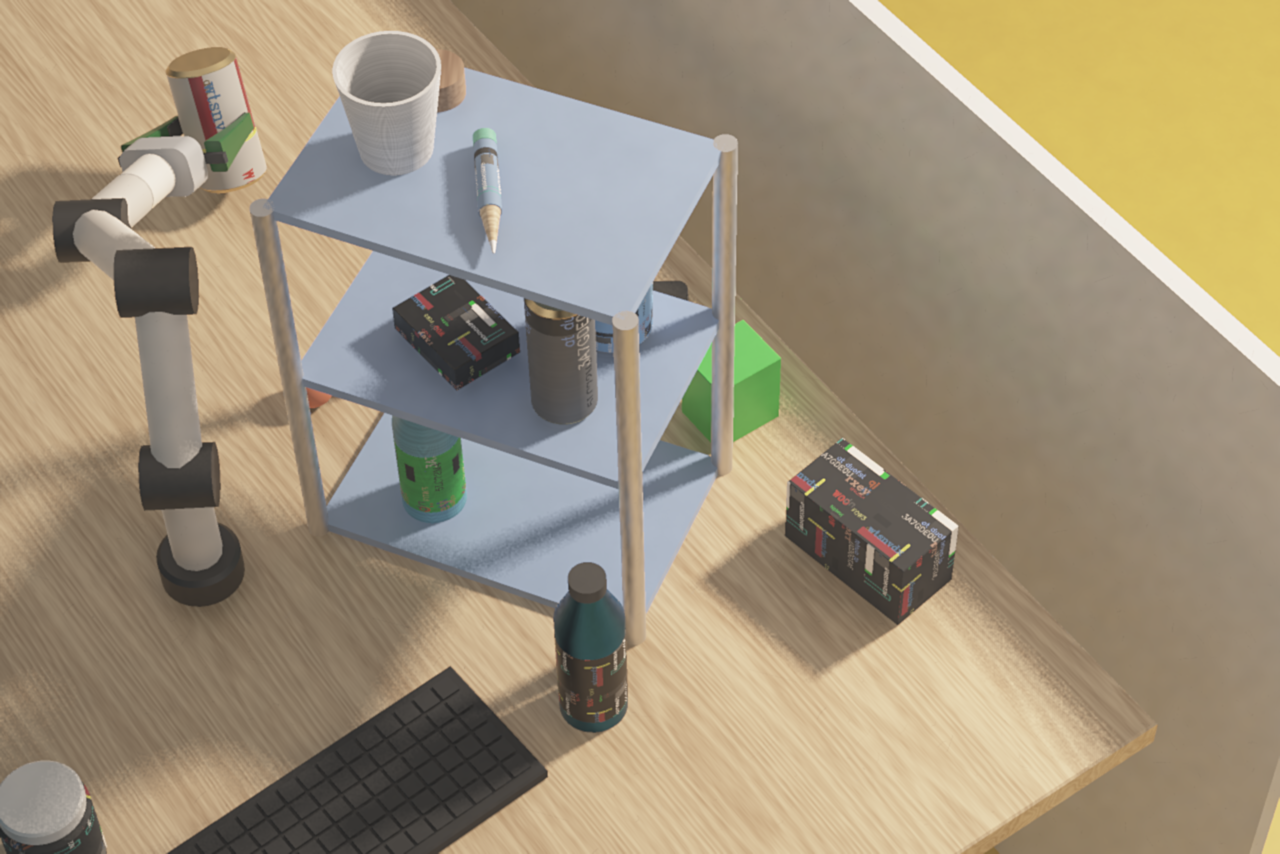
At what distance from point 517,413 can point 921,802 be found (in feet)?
1.455

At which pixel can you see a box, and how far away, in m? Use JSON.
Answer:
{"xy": [870, 531], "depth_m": 2.239}

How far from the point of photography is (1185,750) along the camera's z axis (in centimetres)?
255.5

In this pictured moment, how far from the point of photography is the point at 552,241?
6.597ft

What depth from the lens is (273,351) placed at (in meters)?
2.472

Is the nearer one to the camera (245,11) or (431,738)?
(431,738)

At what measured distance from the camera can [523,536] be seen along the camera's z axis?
2.324 meters

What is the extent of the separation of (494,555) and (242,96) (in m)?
0.522

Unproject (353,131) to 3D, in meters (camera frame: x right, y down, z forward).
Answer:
(-0.213, -0.220, 2.034)

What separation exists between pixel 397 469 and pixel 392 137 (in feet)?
1.431

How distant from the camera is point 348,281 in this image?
2.524 m

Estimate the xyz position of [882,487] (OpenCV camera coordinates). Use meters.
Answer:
(0.201, 0.050, 2.267)

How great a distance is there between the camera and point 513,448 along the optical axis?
7.017ft

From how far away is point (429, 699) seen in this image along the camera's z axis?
2.214 m

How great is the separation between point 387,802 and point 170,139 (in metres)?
0.665

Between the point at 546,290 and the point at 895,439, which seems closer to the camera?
the point at 546,290

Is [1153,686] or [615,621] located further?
[1153,686]

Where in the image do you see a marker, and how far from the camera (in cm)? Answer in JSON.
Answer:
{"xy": [487, 182], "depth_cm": 202.5}

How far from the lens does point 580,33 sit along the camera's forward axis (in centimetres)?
295.1
